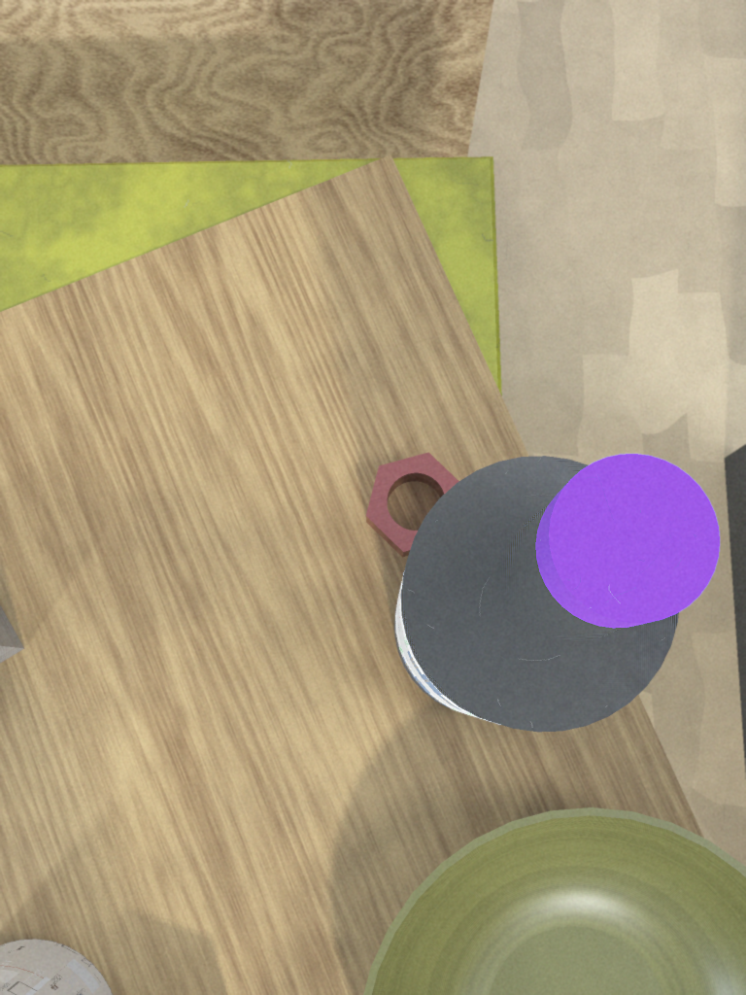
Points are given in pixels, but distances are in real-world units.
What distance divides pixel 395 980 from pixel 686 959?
0.400ft

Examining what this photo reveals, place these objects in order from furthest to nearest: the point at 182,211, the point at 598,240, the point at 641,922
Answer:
the point at 598,240, the point at 182,211, the point at 641,922

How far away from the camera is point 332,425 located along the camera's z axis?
512 millimetres

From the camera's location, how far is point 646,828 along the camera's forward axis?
0.44 m

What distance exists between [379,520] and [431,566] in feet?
0.61

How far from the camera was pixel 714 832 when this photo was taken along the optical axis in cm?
125.5

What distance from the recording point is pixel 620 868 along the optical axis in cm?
46.4

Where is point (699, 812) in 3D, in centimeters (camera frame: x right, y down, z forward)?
(36.1, 34.8, 125.9)

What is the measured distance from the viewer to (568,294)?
135.7 cm

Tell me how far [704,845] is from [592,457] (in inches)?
36.08

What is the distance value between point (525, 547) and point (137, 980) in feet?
1.09

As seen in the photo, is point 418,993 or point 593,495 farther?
point 418,993

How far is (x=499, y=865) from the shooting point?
1.500ft

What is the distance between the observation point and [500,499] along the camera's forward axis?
11.31 inches

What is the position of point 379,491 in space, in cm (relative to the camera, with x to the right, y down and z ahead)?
(0.3, -0.3, 48.7)

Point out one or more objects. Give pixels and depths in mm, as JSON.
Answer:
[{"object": "bottle", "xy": [553, 587], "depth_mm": 210}]

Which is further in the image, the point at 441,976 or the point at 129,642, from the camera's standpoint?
the point at 129,642

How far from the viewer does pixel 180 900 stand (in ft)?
1.57
